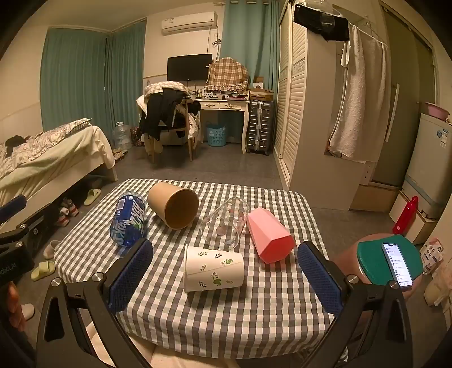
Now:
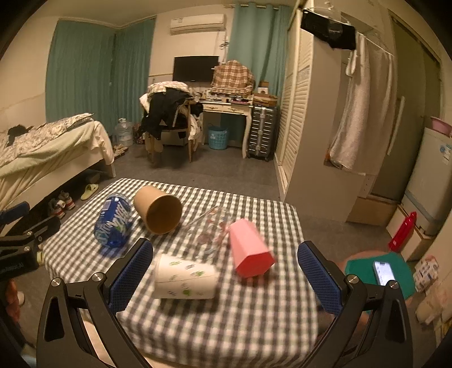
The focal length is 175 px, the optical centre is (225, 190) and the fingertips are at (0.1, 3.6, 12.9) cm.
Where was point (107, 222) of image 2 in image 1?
[124, 221]
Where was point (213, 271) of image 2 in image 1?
[241, 258]
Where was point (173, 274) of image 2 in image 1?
[203, 264]
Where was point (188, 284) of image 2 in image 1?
[217, 273]
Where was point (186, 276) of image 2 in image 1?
[216, 265]
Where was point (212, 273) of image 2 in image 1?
[240, 260]
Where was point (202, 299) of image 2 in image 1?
[231, 287]
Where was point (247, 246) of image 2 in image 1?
[269, 232]
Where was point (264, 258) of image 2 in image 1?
[286, 242]
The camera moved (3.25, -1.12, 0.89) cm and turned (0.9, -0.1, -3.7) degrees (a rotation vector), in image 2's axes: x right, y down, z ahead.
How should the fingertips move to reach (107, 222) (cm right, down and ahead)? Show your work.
In image 1: (124, 221)
Lens distortion: too large to triangulate
Depth by eye ≈ 25.8 cm
Right of the camera ≈ -21.3 cm
Down from the camera ≈ 5.9 cm
From the fingertips = (right, down, depth) - fingertips = (-21.3, 5.9, 25.8) - (0.1, 3.6, 12.9) = (-21.4, 2.3, 12.9) cm
Between the fingers? no
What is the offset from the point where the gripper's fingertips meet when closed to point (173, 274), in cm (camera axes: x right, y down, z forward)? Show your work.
In image 1: (203, 264)
Lens distortion: too large to triangulate
Depth by eye ≈ 20.0 cm
Right of the camera ≈ -6.7 cm
Down from the camera ≈ 10.8 cm
From the fingertips = (right, down, depth) - fingertips = (-6.7, 10.8, 20.0) - (0.1, 3.6, 12.9) = (-6.8, 7.2, 7.1) cm
Between the fingers? no
